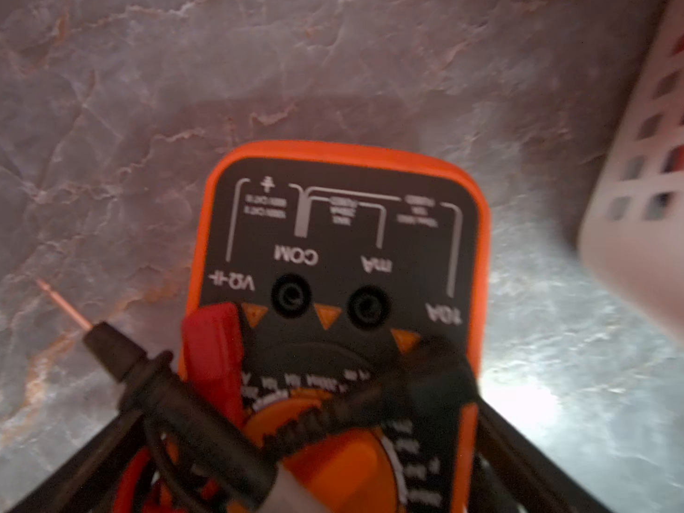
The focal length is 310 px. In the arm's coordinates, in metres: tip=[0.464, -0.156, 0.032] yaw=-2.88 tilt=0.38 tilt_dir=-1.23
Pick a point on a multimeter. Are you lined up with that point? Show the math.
Multimeter: at (344, 244)
Spot straight below the gripper: (304, 409)
Error right in the picture ≈ 0.010 m
Error up in the picture ≈ 0.049 m
Picture right, in the arm's axes = (cos(yaw), sin(yaw)) = (cos(-2.88), sin(-2.88)) = (-0.966, -0.259)
Picture up, in the arm's axes = (-sin(yaw), cos(yaw)) = (0.259, -0.966)
Move = error right × picture right + error up × picture up = 0.010 × (-0.966, -0.259) + 0.049 × (0.259, -0.966) = (0.003, -0.050) m
Goal = tip + move = (0.464, -0.156) + (0.003, -0.050) = (0.467, -0.206) m
Distance to move = √(0.003² + (-0.050)²) = 0.050 m
Lined up (within 0.02 m)? 0.050 ≥ 0.02, so no
